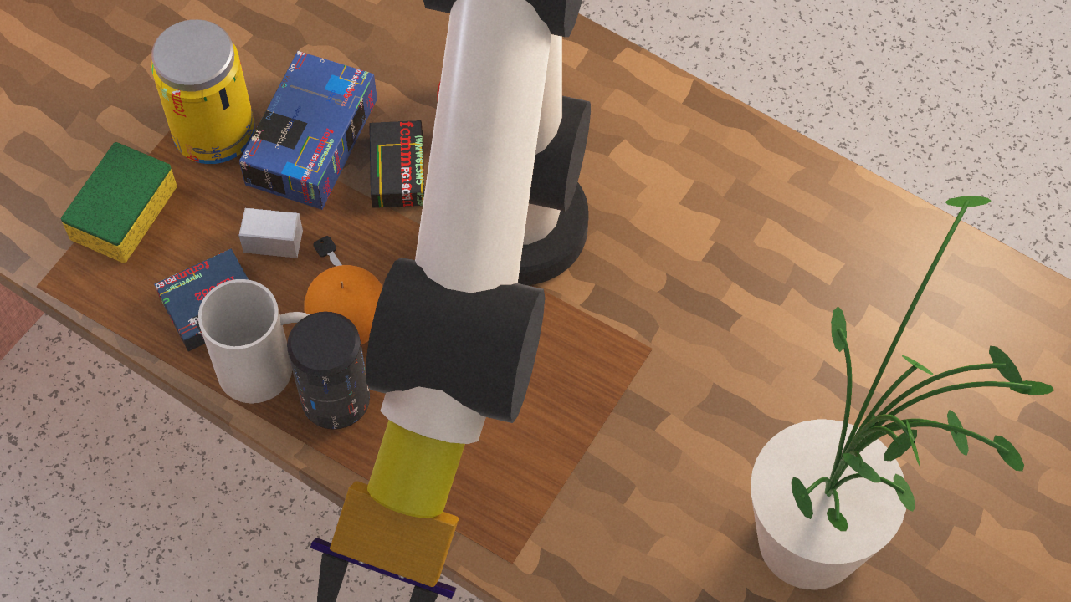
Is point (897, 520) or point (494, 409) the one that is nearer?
point (494, 409)

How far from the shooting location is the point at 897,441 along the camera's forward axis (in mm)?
1358

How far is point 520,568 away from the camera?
1650mm

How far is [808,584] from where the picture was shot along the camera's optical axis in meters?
1.621

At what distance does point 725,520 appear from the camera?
1673 millimetres

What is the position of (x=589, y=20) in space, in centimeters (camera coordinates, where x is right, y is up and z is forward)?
(5.9, 30.4, 195.2)

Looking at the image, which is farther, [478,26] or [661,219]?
[661,219]

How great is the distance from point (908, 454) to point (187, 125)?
77.5 cm

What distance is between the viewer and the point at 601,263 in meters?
1.805

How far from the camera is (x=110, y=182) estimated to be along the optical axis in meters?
1.801

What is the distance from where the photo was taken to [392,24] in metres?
1.948

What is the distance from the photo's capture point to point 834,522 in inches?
58.46

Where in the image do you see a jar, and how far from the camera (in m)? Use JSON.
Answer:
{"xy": [202, 91], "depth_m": 1.750}

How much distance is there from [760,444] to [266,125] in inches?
23.30

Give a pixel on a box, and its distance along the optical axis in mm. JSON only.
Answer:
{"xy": [309, 130], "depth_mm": 1825}

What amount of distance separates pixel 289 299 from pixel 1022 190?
1.302 meters

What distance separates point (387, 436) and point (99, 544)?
111.0 centimetres

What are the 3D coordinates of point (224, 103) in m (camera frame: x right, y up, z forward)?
(-0.307, 0.195, 1.776)

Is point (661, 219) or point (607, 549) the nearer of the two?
point (607, 549)
